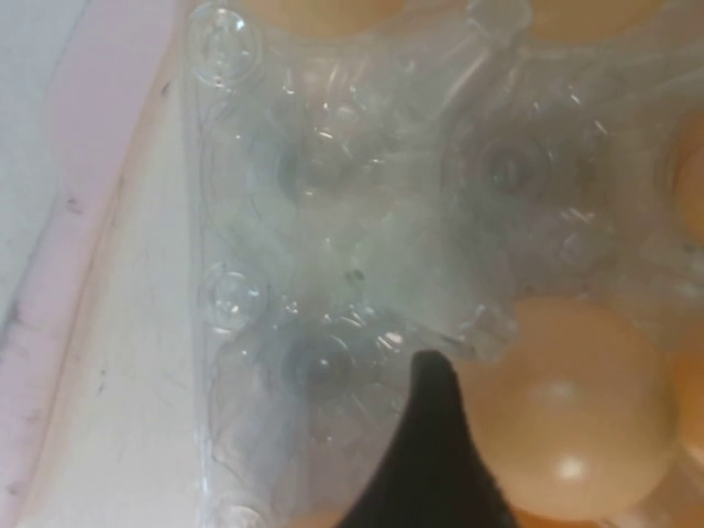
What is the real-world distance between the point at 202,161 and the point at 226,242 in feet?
0.066

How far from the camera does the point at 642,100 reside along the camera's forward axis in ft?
0.469

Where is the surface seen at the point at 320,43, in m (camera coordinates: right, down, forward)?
(-0.005, -0.052, 0.152)

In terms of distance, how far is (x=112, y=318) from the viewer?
0.539 feet

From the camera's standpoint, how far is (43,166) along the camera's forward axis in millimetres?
159

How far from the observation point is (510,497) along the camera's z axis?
0.128 meters

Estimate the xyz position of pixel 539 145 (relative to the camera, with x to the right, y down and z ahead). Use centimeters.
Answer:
(4.4, -2.8, 15.0)

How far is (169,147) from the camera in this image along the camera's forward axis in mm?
158

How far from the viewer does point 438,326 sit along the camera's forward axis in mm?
155

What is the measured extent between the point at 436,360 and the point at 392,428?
0.057m

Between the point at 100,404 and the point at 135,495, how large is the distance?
0.025m

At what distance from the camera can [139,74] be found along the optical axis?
0.155m

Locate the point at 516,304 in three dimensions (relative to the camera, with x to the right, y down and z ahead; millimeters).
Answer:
(38, 7, 145)

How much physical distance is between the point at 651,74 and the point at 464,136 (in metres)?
0.040

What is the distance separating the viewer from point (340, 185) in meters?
0.156

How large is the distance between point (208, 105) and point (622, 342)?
0.341 feet

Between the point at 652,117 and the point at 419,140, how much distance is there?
0.162 ft

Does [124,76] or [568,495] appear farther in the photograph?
[124,76]

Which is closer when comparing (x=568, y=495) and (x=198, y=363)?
(x=568, y=495)

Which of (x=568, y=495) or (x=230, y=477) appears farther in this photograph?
(x=230, y=477)

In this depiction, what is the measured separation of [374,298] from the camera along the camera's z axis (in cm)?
15.8
